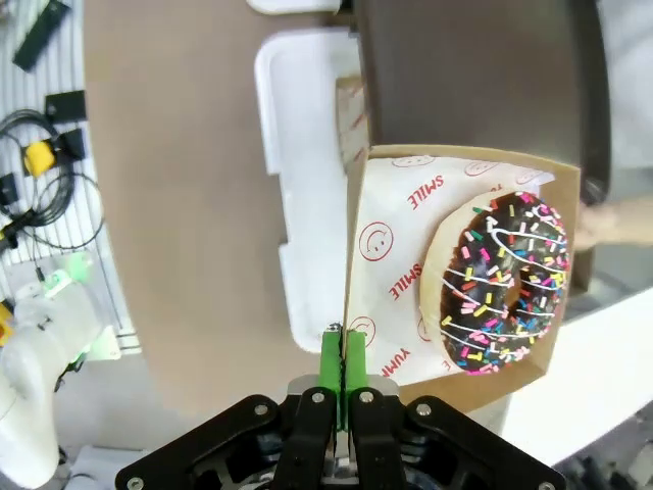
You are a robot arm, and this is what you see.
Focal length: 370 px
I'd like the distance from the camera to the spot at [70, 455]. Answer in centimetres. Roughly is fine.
157 centimetres
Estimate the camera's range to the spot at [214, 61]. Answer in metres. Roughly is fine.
0.44 metres
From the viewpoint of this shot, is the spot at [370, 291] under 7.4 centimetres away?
No
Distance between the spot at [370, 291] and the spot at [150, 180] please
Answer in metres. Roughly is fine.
0.42 metres
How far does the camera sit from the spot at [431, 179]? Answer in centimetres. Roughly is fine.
17 centimetres
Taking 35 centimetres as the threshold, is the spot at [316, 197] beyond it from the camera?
Yes
